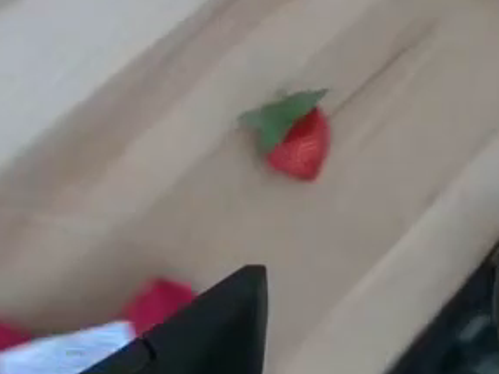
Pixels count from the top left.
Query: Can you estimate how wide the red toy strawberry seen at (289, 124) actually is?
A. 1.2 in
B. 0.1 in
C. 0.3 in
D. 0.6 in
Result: A
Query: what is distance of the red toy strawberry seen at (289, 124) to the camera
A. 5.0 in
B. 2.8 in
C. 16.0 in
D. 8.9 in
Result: D
